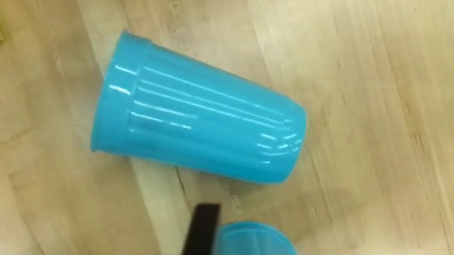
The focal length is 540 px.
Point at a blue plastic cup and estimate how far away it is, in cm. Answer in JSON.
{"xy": [186, 116], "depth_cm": 30.4}
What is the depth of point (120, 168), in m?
0.369
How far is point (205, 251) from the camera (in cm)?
12.6
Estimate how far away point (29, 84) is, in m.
0.362
